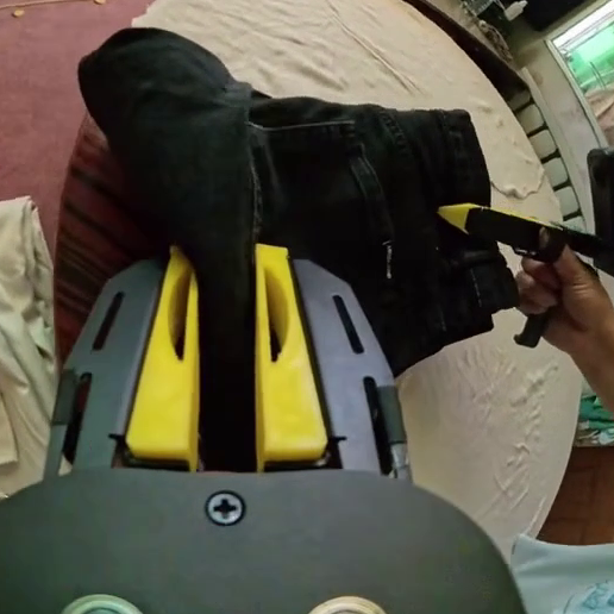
Can you tell how far the surface at (2,282) is from the camera?
21.2 cm.

Farther one, the surface at (389,98) or the surface at (287,60)?
The surface at (389,98).

Which is further off, the surface at (451,398) or the surface at (23,357)?
The surface at (451,398).

Depth-wise, how much farther is the surface at (469,434) than the surface at (43,227)?
21.1 cm.

The surface at (469,434) is how far from the surface at (43,227)?
60.7 cm.

